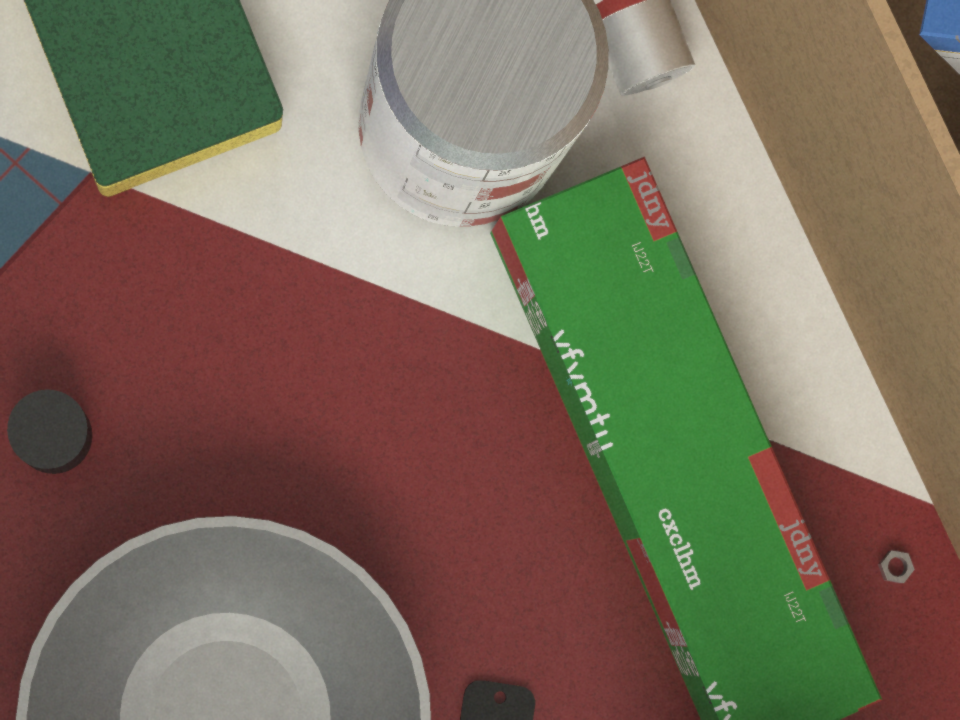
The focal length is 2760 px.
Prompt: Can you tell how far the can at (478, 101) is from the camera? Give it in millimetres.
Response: approximately 774 millimetres

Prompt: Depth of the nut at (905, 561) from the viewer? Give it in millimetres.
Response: approximately 894 millimetres

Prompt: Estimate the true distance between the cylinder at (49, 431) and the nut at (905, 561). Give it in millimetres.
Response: approximately 277 millimetres

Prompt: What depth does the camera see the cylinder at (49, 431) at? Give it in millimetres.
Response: approximately 847 millimetres

